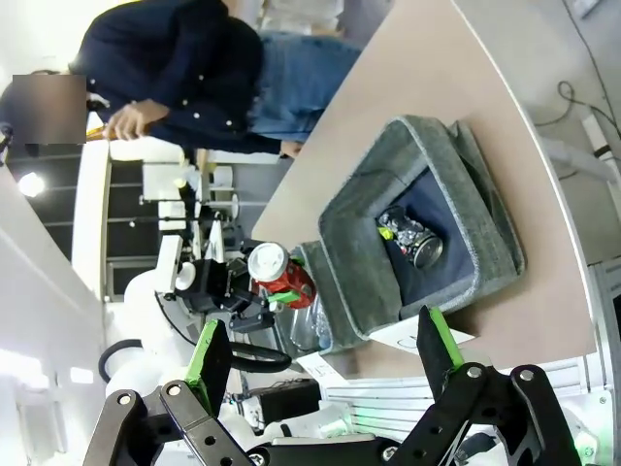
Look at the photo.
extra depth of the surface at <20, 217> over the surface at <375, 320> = 1722 mm
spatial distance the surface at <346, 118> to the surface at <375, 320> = 394 mm
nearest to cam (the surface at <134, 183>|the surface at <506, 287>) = The surface at <506, 287>
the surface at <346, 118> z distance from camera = 677 mm
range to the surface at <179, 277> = 445 mm
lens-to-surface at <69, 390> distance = 2811 mm
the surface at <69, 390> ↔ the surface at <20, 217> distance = 1848 mm
